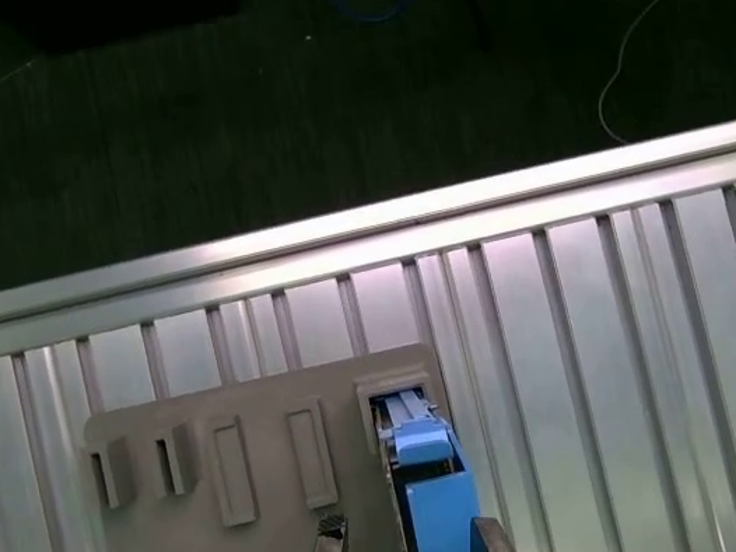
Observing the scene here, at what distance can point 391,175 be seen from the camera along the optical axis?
117.4 centimetres

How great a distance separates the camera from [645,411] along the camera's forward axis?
1.058 feet

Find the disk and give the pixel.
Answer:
(428, 496)

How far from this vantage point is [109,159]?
1173mm

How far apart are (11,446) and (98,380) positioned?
64mm

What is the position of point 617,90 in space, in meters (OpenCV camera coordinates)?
(0.538, -0.398, 1.194)

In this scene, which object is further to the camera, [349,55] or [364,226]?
[349,55]

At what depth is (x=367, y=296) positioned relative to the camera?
1.073 feet

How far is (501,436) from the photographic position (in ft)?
1.054

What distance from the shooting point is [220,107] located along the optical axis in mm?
1181

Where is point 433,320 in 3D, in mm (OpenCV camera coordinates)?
(39, 26, 326)

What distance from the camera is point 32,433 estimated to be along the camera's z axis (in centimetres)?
32.0

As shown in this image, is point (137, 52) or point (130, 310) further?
point (137, 52)

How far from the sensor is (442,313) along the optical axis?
0.327 m

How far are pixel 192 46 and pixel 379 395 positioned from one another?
112.1 centimetres

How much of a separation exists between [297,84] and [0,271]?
73.4 centimetres

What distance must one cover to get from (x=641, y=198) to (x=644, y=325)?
0.077 metres
